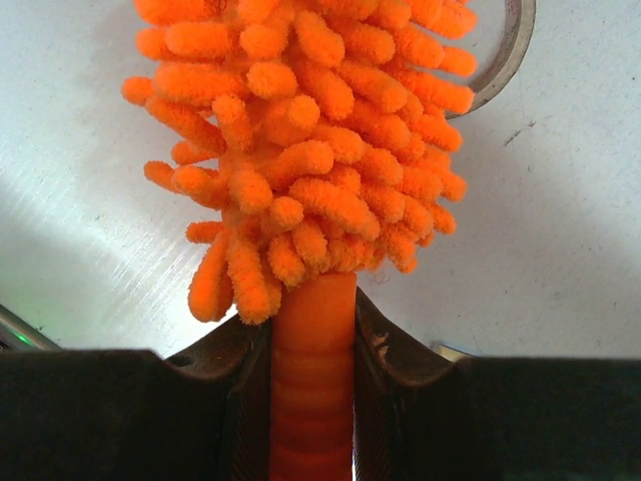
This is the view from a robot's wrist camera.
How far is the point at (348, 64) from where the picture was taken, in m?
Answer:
0.091
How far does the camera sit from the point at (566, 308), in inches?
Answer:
7.8
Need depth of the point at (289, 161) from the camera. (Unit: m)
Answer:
0.086
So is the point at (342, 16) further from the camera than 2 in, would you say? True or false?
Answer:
true
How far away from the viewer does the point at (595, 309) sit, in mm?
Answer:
199
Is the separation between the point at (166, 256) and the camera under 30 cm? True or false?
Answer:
true
